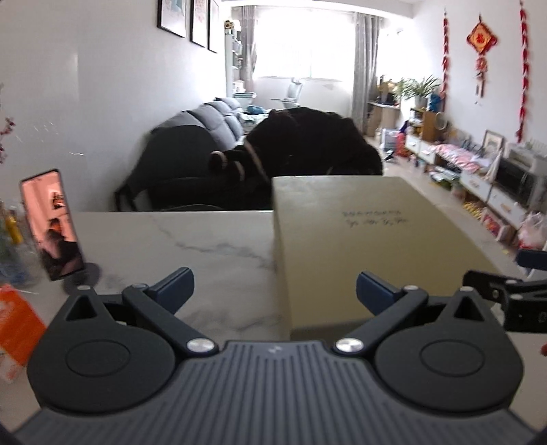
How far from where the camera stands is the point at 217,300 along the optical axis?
0.335 metres

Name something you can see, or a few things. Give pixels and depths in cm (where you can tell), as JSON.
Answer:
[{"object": "phone", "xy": [51, 226]}, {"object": "orange carton", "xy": [17, 318]}, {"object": "white marble table", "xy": [178, 246], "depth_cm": 44.0}, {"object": "grey sofa", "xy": [212, 116], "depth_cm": 202.9}, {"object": "black coat", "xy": [308, 147], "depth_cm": 99.8}, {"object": "flat olive-green box", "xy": [369, 240], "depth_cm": 26.6}]

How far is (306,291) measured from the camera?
0.205 metres

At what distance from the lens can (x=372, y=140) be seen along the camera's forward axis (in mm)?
4236

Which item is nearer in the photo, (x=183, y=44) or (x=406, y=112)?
(x=183, y=44)

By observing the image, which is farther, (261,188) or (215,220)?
(261,188)

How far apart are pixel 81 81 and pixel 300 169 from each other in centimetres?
93.2

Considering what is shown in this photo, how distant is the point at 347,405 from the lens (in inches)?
1.61

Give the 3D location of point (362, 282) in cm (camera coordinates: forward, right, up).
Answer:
(12.4, 4.6, -3.7)

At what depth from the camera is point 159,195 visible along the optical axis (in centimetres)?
123.6

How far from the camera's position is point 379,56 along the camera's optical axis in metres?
3.938

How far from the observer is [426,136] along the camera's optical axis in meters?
2.764

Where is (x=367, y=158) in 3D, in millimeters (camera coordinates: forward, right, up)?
(1030, 396, 229)

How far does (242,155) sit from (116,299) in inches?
36.24

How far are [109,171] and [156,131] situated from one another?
0.398 metres

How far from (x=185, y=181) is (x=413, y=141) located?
10.121 ft

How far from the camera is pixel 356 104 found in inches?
172.87
